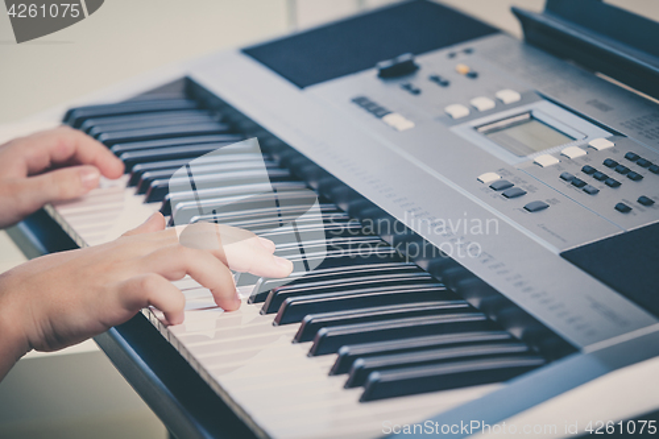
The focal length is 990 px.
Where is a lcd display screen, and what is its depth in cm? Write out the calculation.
Position in the image: (523, 135)
Edges: (477, 129), (573, 139)
Apparent size = √((573 - 477)² + (139 - 129)²) = 97 px
Real size ≈ 5.6 cm
Depth = focal length × real size / apparent size = 990 × 5.6 / 97 = 57.2 cm
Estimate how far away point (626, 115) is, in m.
0.57
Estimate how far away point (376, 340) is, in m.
0.47
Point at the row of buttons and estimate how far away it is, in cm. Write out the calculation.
Position in the image: (572, 152)
Edges: (534, 162), (613, 143)
Apparent size = √((613 - 534)² + (162 - 143)²) = 81 px
Real size ≈ 4.4 cm
Depth = focal length × real size / apparent size = 990 × 4.4 / 81 = 53.8 cm
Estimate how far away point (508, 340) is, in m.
0.47
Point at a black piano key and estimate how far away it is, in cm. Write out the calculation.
Position in the image: (397, 330)
Edges: (314, 342), (490, 321)
Apparent size = √((490 - 314)² + (342 - 321)²) = 177 px
Real size ≈ 8.5 cm
Depth = focal length × real size / apparent size = 990 × 8.5 / 177 = 47.5 cm
